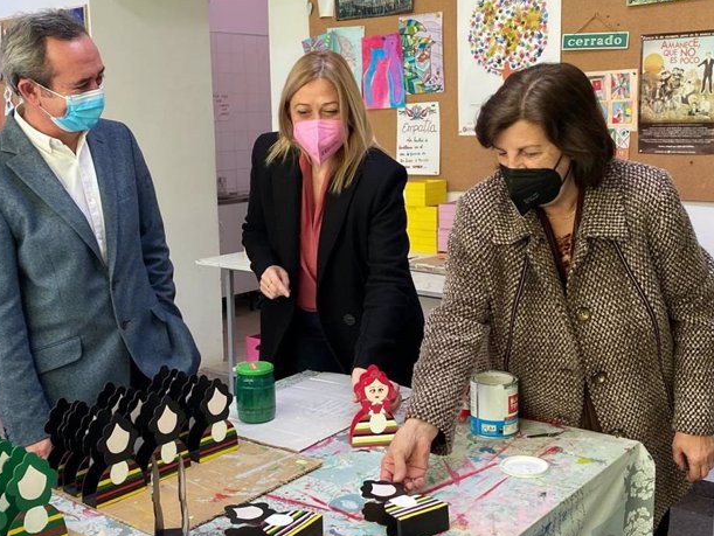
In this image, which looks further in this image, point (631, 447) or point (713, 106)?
point (713, 106)

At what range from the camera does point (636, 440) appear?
1.54 m

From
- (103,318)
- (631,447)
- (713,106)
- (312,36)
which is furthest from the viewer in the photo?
(312,36)

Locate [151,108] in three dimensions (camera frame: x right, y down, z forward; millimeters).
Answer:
(-1082, -842, 4369)

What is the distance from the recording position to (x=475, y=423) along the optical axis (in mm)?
1561

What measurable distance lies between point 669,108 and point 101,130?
1934 millimetres

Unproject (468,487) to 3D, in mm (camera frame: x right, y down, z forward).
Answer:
(178, 352, 1341)

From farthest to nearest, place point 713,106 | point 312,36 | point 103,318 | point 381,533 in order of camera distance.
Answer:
point 312,36 > point 713,106 > point 103,318 > point 381,533

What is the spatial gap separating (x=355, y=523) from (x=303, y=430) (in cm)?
40

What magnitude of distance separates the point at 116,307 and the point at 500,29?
82.8 inches

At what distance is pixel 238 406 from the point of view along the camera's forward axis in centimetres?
166

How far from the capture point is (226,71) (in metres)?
5.79

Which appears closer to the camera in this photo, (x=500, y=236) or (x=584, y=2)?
(x=500, y=236)

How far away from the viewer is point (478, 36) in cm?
334

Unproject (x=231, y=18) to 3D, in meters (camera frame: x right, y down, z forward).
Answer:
(-0.88, -1.76, 5.86)

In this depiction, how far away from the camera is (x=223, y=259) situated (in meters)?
3.69

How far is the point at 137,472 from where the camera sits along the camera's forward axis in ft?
4.39

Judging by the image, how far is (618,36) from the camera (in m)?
2.96

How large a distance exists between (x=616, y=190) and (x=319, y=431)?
71 cm

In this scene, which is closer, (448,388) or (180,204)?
(448,388)

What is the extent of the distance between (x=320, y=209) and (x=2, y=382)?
0.81 meters

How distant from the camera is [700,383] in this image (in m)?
1.52

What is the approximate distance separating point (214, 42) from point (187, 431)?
4.69 metres
